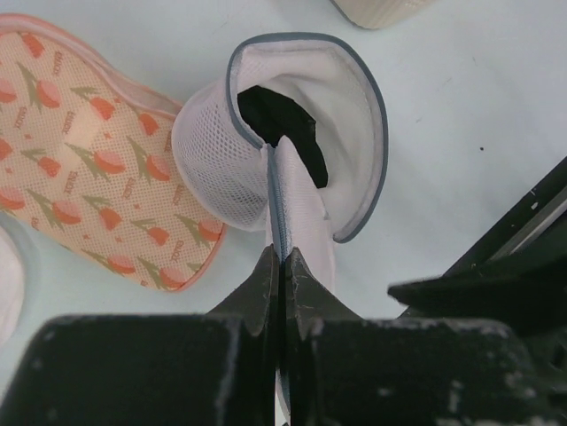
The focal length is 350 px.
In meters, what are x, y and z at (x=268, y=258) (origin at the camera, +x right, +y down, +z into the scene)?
(-0.006, 0.016, 0.126)

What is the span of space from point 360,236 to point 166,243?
221mm

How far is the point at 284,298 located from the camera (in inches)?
3.66

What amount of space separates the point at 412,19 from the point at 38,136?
43.2 centimetres

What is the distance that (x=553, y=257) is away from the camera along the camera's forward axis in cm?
16.2

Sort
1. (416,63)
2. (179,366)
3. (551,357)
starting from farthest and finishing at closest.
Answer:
(416,63), (551,357), (179,366)

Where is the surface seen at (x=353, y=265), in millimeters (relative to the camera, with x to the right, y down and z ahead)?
(81, 60, 417)

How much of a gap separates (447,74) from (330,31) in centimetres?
15.4

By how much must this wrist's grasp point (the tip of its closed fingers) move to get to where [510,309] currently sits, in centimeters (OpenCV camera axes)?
(13.1, 3.6, 4.8)

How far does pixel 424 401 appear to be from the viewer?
30mm

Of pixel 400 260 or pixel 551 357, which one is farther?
pixel 400 260

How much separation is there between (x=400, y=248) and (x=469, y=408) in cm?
41.3

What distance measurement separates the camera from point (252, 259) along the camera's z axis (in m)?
0.40

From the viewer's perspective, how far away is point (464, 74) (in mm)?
424

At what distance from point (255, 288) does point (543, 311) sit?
0.581ft

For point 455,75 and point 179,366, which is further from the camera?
point 455,75

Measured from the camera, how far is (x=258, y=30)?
0.39m

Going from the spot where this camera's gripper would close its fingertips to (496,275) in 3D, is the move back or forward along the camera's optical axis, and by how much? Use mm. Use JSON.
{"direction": "forward", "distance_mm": 37}

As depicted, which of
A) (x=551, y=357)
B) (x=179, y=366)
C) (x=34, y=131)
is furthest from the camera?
(x=34, y=131)

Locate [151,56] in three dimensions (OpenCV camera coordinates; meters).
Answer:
(-0.150, -0.176, 0.379)

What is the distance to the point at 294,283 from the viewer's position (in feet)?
0.33

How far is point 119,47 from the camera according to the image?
0.37m

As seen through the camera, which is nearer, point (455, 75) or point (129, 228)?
point (129, 228)

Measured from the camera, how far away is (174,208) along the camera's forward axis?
0.37 metres

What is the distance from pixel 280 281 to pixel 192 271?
0.28 meters

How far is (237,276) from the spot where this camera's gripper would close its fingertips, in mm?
262

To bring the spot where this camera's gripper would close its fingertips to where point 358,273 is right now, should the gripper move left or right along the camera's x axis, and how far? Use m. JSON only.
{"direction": "right", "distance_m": 0.088}
